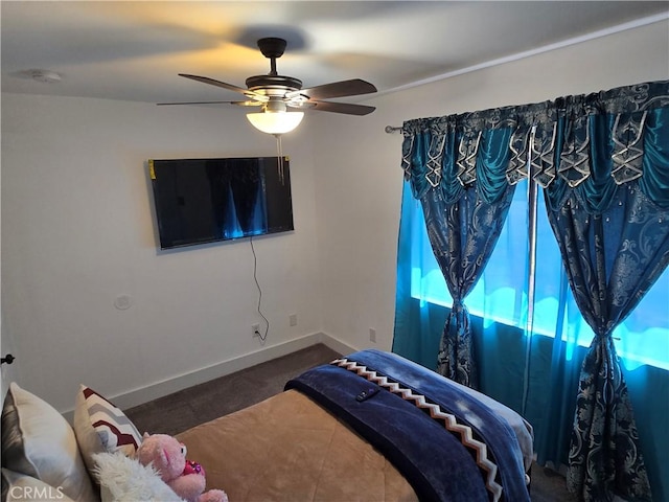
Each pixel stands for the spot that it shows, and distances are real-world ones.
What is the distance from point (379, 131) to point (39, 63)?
218 cm

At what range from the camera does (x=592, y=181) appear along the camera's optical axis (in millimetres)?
1914

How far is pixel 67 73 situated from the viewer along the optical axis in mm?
2068

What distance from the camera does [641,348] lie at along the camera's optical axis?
192 centimetres

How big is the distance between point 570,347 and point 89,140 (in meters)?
3.39

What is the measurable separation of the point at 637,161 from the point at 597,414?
4.16 ft

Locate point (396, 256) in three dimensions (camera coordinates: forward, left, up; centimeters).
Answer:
(317, -51, -5)

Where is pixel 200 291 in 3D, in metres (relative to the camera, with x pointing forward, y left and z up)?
(3.34, 1.17, -0.35)

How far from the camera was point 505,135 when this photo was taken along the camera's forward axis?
2.24 m

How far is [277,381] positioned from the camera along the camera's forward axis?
136 inches

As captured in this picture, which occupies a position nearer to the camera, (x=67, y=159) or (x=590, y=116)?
(x=590, y=116)

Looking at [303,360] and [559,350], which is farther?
[303,360]

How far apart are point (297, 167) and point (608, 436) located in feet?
10.0

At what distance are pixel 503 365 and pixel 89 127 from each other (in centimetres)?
327

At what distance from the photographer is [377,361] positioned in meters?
2.19

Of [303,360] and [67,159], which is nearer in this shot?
[67,159]

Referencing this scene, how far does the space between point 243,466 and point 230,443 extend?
159mm

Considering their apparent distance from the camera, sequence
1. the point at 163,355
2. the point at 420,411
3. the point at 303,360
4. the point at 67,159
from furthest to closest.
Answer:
1. the point at 303,360
2. the point at 163,355
3. the point at 67,159
4. the point at 420,411

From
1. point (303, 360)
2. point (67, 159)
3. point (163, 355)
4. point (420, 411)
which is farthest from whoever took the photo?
point (303, 360)

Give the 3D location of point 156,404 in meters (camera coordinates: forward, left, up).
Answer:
(3.14, 1.46, -1.25)

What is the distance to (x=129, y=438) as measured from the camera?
138cm

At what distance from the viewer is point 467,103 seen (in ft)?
8.16

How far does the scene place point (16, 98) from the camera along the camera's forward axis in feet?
8.09
